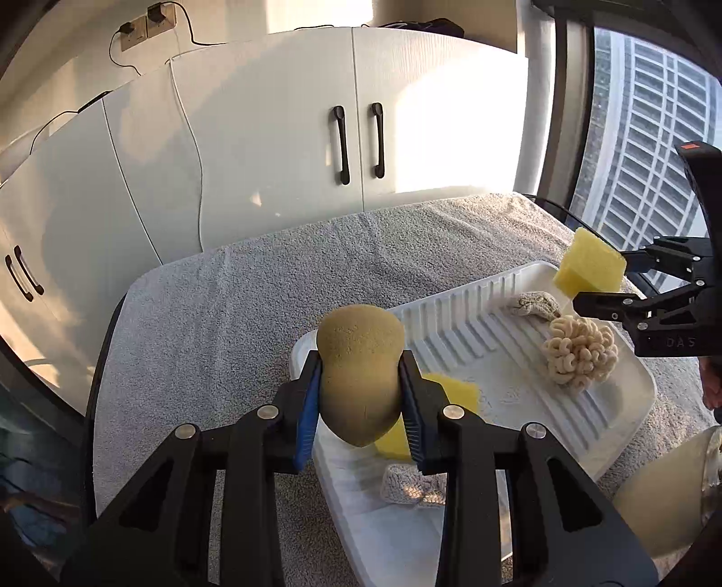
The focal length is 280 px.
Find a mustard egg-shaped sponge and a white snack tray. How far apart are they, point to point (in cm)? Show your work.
Mustard egg-shaped sponge: pixel (359, 341), depth ≈ 10.2 cm
White snack tray: pixel (462, 333), depth ≈ 22.9 cm
Offset across the image ≈ 9.2 cm
Depth offset = 22.9 − 10.2 = 12.7 cm
Straight-line distance = √(offset across the image² + depth offset²) = √(9.2² + 12.7²) = 15.7 cm
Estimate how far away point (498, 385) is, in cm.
18.9
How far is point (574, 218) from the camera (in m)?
0.39
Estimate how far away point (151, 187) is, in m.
0.32
